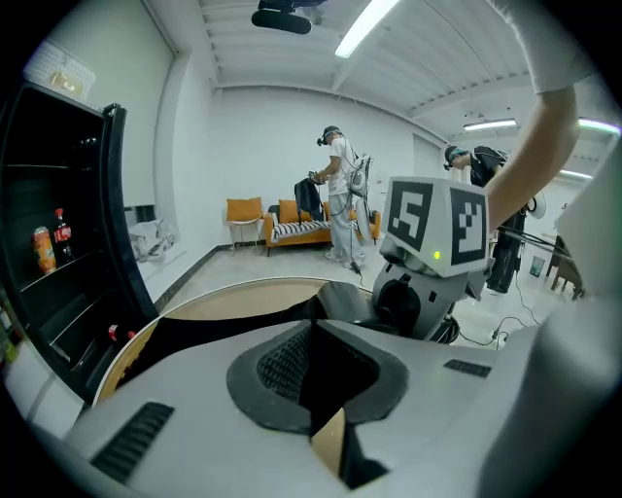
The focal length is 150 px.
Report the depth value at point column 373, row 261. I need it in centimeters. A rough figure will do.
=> 170 centimeters
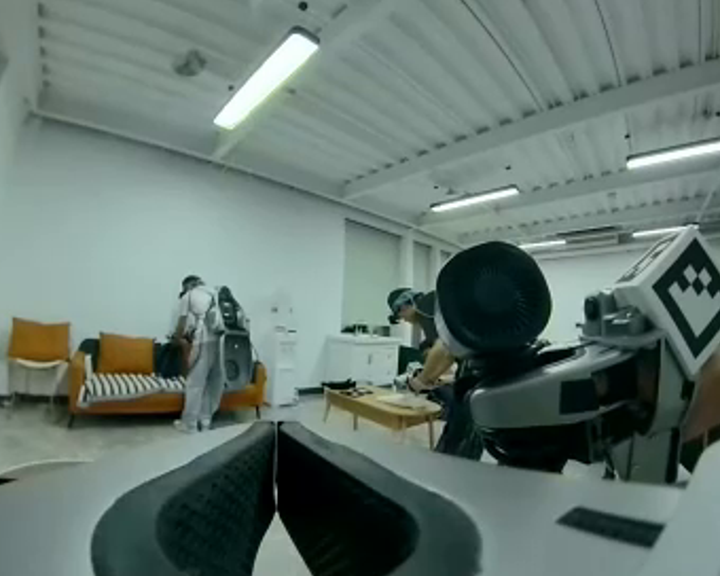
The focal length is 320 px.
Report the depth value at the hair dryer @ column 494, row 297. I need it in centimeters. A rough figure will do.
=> 22 centimeters
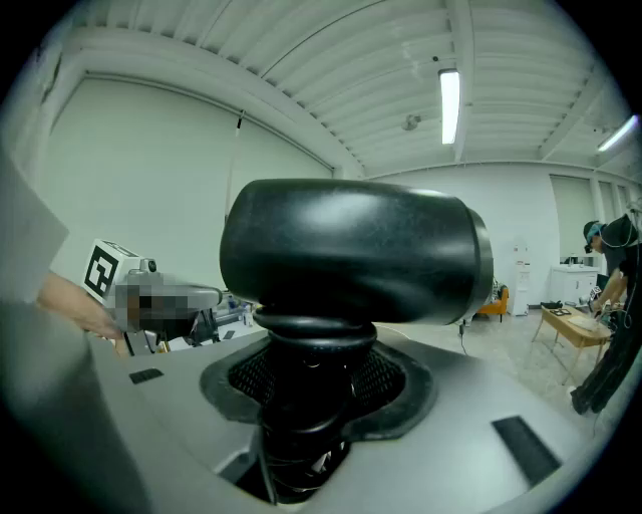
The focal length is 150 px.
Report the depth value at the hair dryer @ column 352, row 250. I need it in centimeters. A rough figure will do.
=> 5 centimeters
